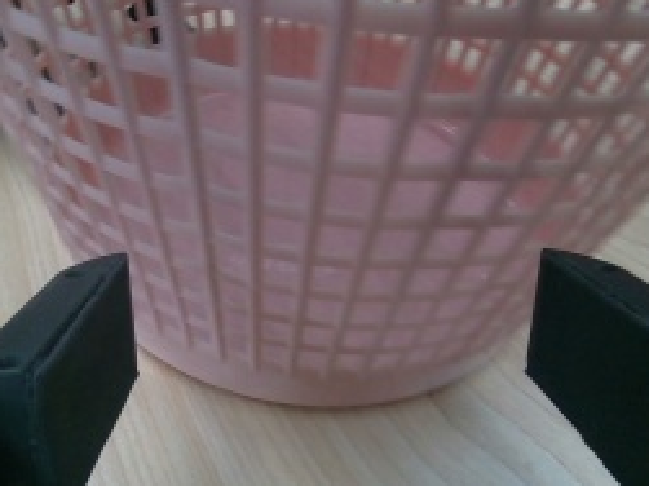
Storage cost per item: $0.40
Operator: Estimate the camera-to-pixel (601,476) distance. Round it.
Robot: 17cm
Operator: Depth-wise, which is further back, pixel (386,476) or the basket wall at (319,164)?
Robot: Pixel (386,476)
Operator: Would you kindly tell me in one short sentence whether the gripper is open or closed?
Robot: The gripper is open.
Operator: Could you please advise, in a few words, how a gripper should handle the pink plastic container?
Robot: Grip gently by the rim.
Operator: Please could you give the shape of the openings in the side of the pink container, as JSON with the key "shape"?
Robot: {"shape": "rectangular"}
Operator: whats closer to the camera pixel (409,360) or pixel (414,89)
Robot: Pixel (414,89)
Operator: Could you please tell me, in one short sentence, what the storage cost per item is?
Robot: The storage cost per item is $0.40.
